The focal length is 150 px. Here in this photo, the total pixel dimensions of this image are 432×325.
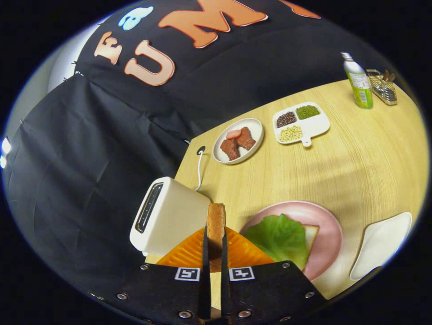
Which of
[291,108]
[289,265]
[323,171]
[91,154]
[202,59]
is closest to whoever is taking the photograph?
[289,265]

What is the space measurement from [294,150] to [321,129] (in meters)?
0.098

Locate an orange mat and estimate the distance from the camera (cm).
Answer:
[191,252], 9.1 cm

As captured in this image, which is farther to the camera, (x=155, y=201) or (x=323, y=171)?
(x=155, y=201)

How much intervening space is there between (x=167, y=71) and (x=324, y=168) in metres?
0.811

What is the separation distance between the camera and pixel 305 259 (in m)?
0.153

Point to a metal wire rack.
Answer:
(382, 88)

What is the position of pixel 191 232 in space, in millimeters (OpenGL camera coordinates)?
(-59, -193, -319)

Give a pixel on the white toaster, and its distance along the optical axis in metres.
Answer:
(168,217), 0.285 metres

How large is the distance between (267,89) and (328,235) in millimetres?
649

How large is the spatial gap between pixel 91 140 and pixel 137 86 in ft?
1.614

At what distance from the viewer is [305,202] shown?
213 mm

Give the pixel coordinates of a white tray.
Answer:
[382, 244]

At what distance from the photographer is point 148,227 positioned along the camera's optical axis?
0.251 meters

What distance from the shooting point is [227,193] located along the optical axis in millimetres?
402

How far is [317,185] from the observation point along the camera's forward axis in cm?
24.4

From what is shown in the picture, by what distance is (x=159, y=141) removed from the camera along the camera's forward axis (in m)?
1.006

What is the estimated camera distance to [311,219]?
7.95 inches

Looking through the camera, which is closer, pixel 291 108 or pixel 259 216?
pixel 259 216

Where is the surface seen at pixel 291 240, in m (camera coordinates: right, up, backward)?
(0.128, -0.148, -0.190)

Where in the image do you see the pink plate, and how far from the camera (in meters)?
(326, 228), 0.170 meters

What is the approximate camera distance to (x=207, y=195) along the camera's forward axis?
45.5 centimetres

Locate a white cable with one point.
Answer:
(198, 169)
